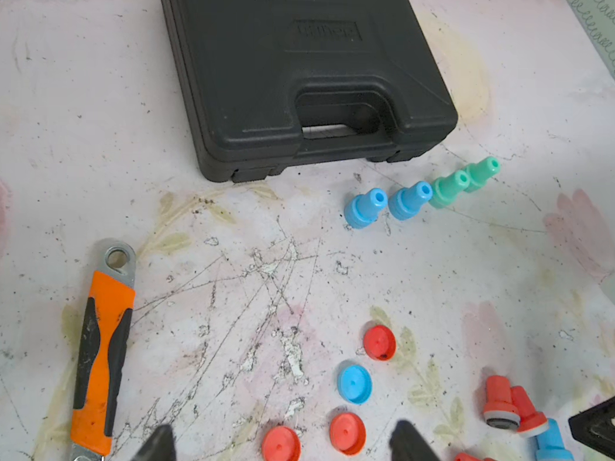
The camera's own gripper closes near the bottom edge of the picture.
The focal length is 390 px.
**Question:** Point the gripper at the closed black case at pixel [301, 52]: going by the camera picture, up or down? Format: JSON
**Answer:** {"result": "up"}

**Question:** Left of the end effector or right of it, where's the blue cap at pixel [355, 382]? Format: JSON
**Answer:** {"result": "right"}

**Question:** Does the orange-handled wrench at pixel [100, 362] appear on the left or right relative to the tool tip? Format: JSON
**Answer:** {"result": "left"}

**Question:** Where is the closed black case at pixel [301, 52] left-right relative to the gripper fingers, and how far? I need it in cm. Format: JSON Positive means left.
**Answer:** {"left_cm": -1.4}

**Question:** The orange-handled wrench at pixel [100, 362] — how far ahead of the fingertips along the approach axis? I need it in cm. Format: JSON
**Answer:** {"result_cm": 11.7}

